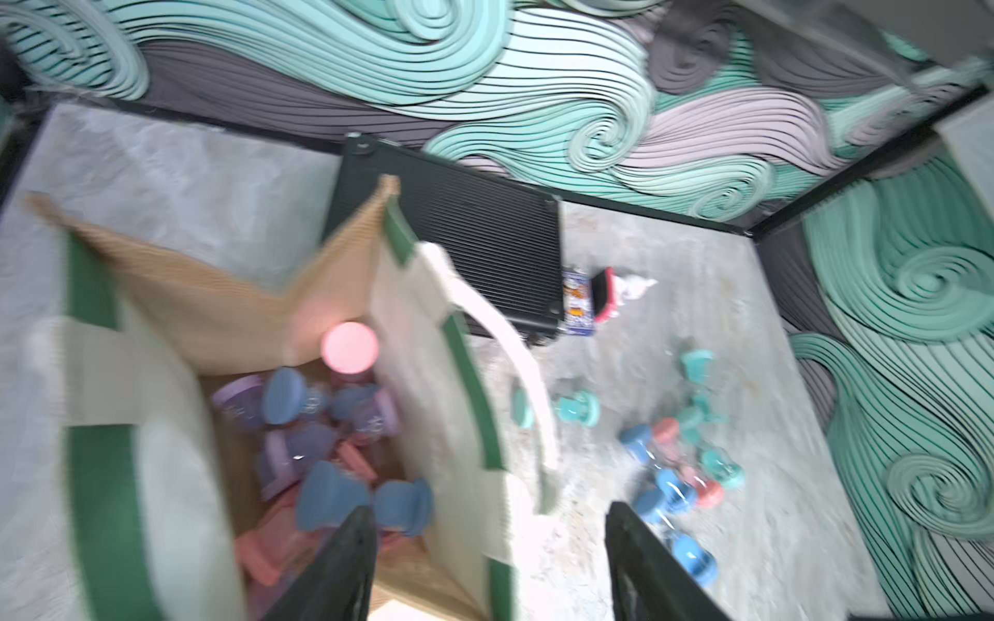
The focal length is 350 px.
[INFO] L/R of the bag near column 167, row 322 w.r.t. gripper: left
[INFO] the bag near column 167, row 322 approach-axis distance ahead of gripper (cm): 12.7
